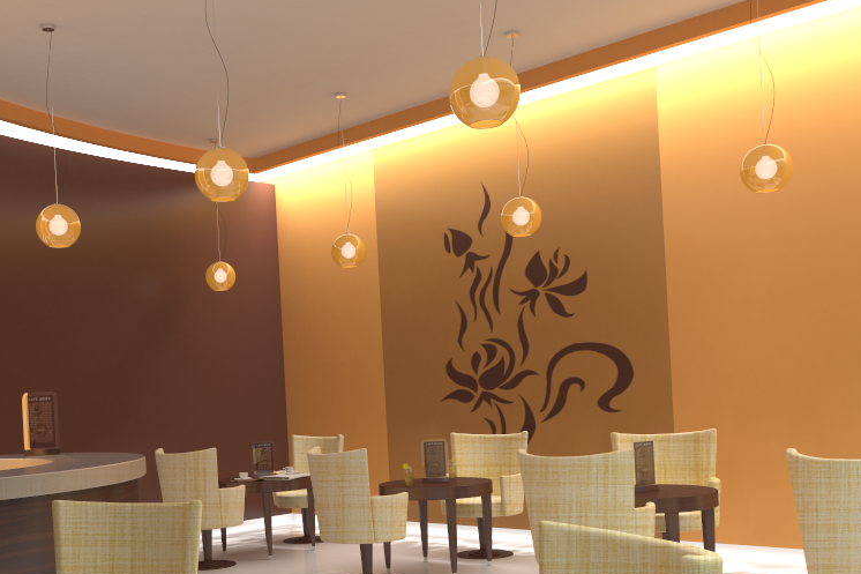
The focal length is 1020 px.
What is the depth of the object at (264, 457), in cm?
933.9
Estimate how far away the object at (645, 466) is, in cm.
655.1
